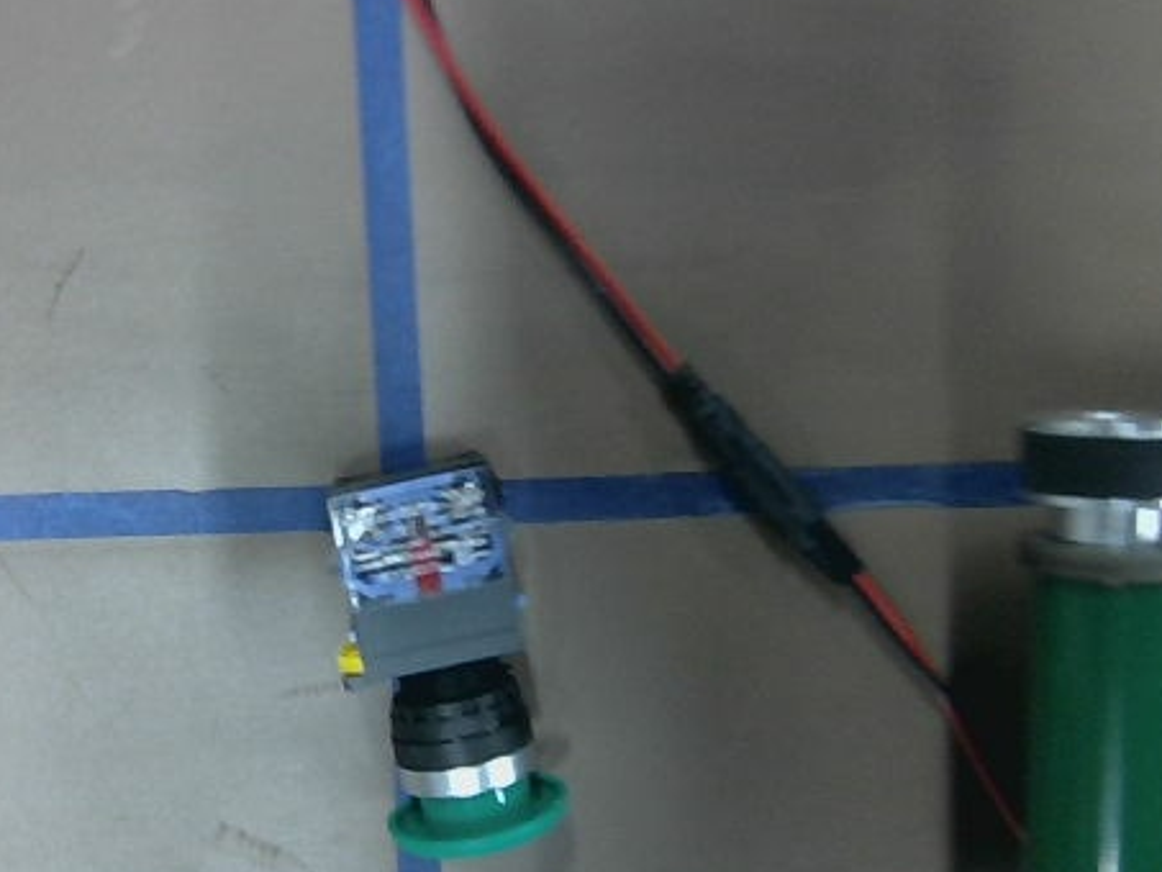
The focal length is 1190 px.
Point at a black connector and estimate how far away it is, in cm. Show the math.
Position in the image: (765, 486)
Endpoints: (665, 376), (851, 581)
Size in the image = sqrt((851 - 665)^2 + (581 - 376)^2) = 277 px
Actual size ≈ 6.1 cm
Depth = focal length * actual size / size in the image = 1190 * 6.1 / 277 = 26.2 cm
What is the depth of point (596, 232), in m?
0.256
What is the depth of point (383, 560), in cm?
23.4
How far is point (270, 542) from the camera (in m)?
0.262
